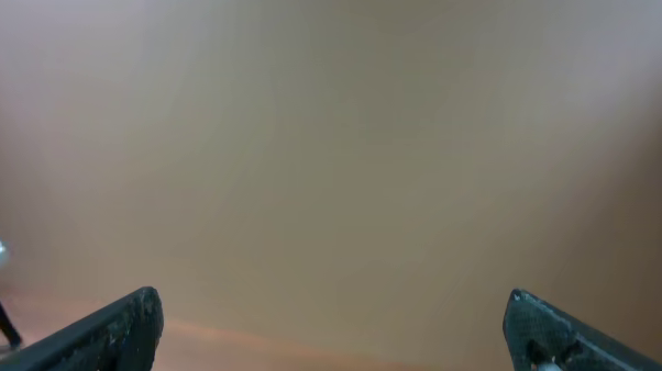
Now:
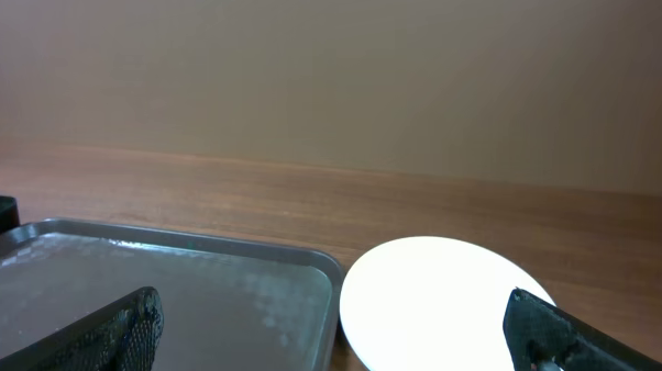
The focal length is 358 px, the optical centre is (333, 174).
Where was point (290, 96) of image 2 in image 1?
[307, 292]
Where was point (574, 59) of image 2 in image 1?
[541, 291]
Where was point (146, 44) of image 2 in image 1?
[193, 239]
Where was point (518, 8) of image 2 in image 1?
[492, 249]
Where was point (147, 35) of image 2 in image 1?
[196, 233]
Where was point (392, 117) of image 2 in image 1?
[392, 320]
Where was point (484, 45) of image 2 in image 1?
[468, 272]
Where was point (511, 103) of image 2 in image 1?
[494, 319]
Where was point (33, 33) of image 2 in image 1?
[104, 220]
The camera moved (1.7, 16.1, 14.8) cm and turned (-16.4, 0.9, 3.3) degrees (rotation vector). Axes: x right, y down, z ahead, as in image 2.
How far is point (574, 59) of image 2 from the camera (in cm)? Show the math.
Match in image 1: (541, 291)
Lens distortion: small
Corrected for the turn = (541, 291) rotated by (16.4, -0.9, -3.3) degrees = (528, 173)
Disparity in y = 173 − 59 = 114 px
Pixels from centre = 173 − 174 = -1 px
Depth = (focal length × move down − pixels from centre × move ahead) / disparity = (358 × 16.1 − (-1) × 14.8) / 114 = (5763.8 − (-14.8)) / 114 = 5778.6 / 114 = 50.7 cm
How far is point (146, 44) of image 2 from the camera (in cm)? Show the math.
Match in image 1: (193, 239)
Lens distortion: small
Corrected for the turn = (193, 239) rotated by (16.4, -0.9, -3.3) degrees = (189, 144)
Disparity in y = 144 − 44 = 100 px
Pixels from centre = 144 − 174 = -30 px
Depth = (focal length × move down − pixels from centre × move ahead) / disparity = (358 × 16.1 − (-30) × 14.8) / 100 = (5763.8 − (-444)) / 100 = 6207.8 / 100 = 62.1 cm
